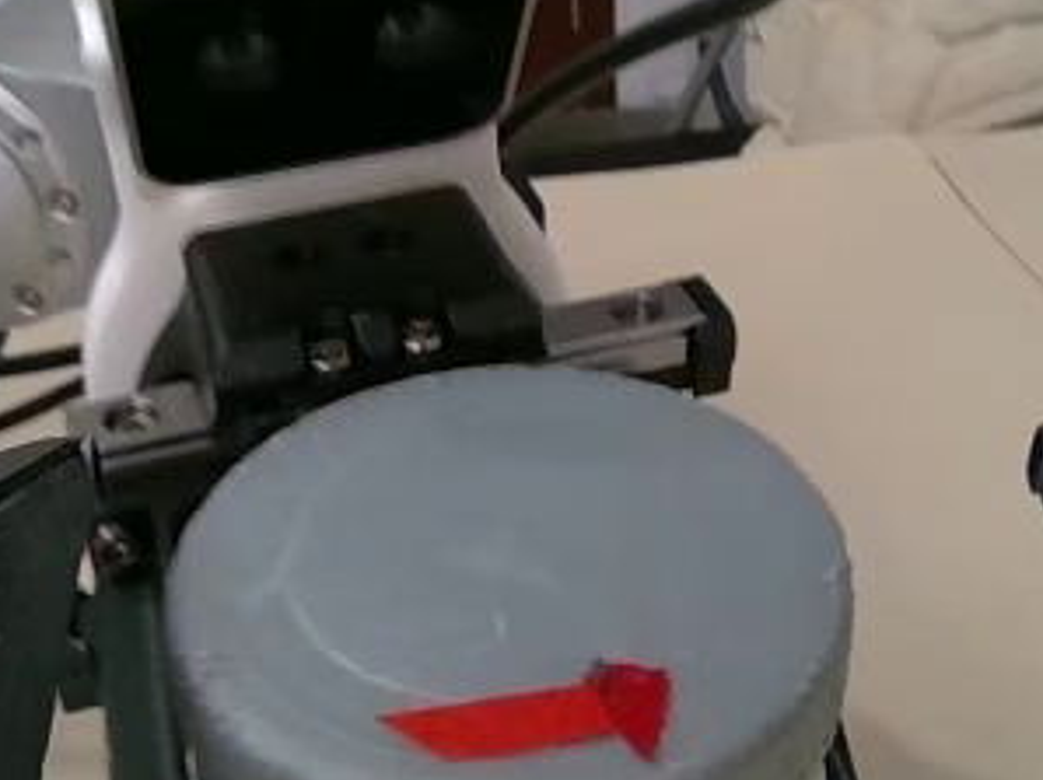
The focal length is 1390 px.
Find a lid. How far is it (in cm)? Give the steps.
Location: (460, 536)
Opposite edges: (173, 638), (848, 638)
Span in the image = 848 - 173 = 675 px
Actual span ≈ 4.2 cm
Distance from the camera = focal length × actual span / span in the image = 1390 × 4.2 / 675 = 8.6 cm
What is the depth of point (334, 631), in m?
0.086
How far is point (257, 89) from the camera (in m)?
0.138
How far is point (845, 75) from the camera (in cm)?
101.1
